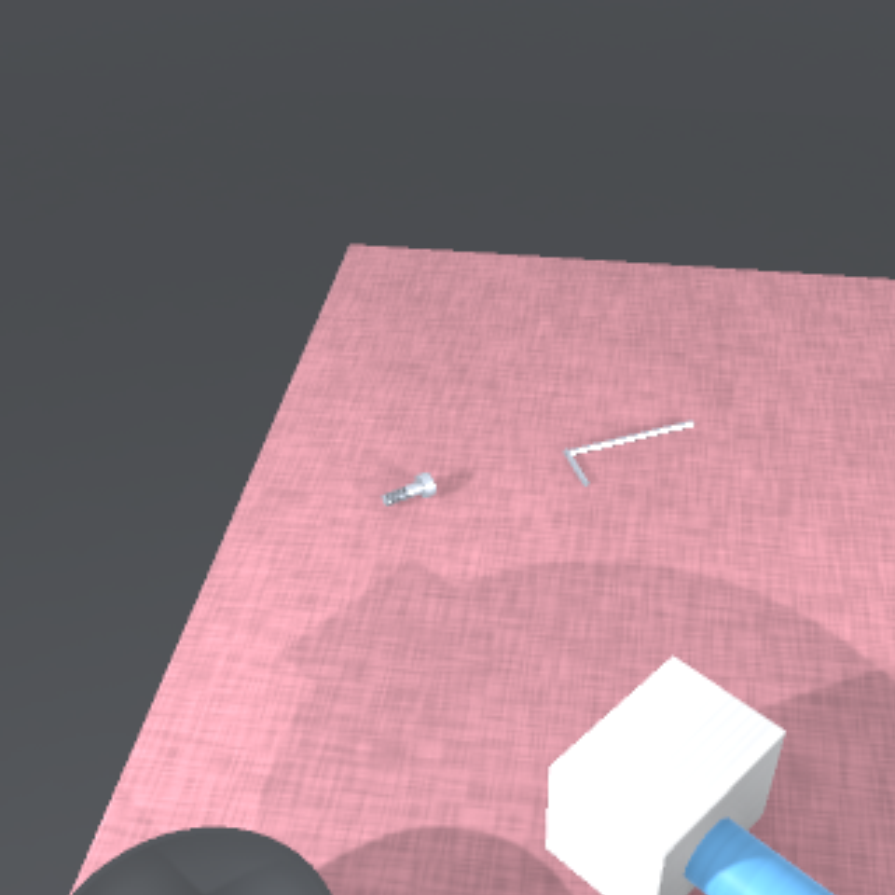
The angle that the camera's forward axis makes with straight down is 50 deg.
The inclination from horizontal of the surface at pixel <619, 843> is 89 deg.
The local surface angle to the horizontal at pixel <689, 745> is 0 deg.
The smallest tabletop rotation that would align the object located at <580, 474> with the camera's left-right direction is 18 deg.
